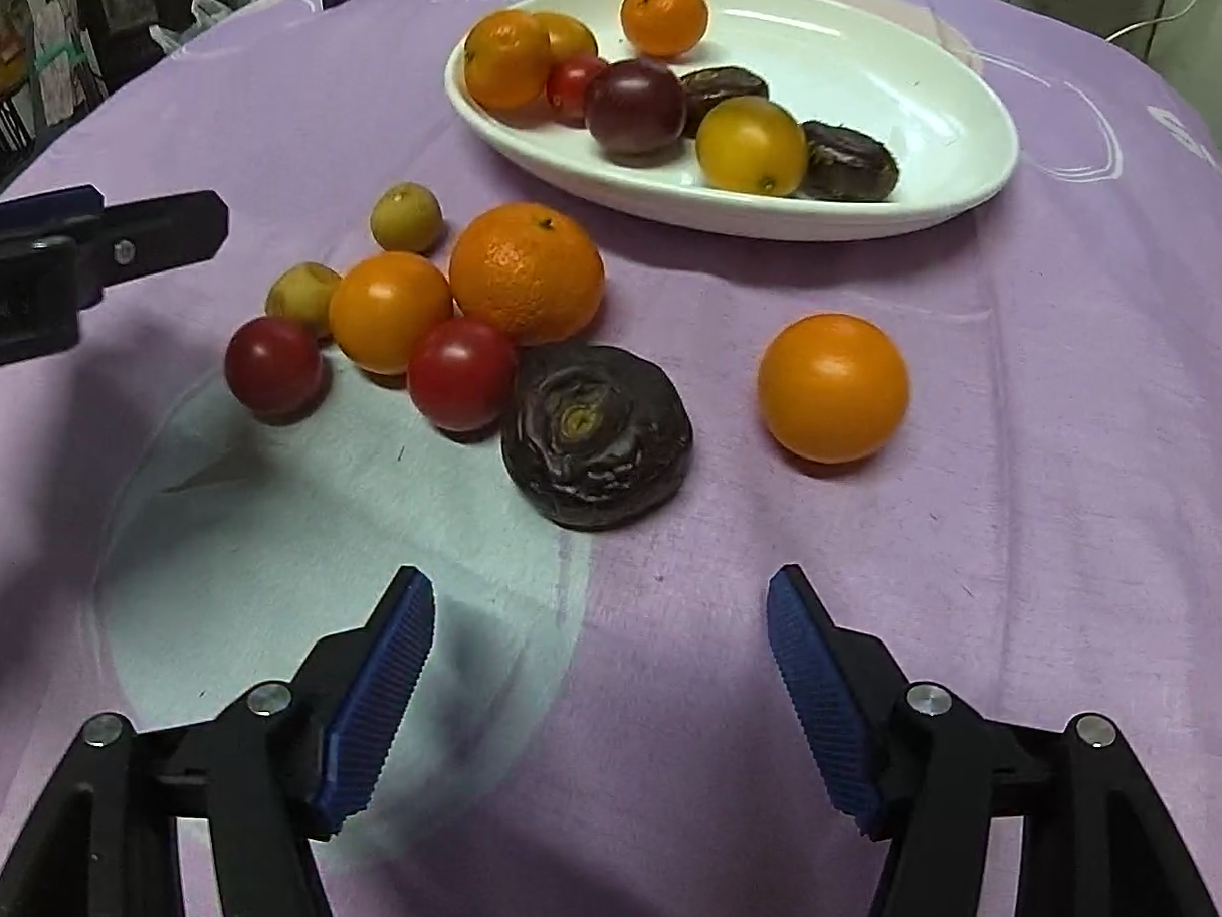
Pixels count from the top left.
Query: If this photo were mirrored horizontally, would the dark wrinkled fruit @ column 596, row 428 appear to the right or left of the orange @ column 830, row 383?
Result: Right.
Query: To move the orange @ column 830, row 383 toward the frame edge it is already nearest, should the wrist yaw left or right?
Result: Left.
Query: Sweeping your eyes across from the left edge, would the white plate @ column 830, row 61 be seen after or before the midpoint?
Result: After.
